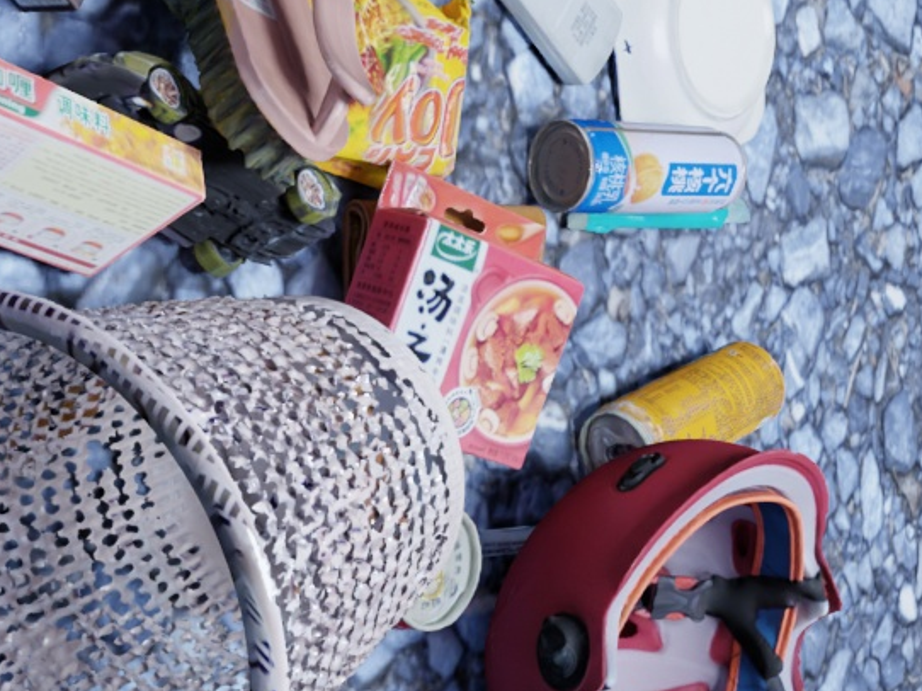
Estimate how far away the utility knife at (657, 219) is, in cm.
97.2
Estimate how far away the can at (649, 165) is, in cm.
91.3
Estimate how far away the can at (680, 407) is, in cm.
96.6
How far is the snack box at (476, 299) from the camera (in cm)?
77.9
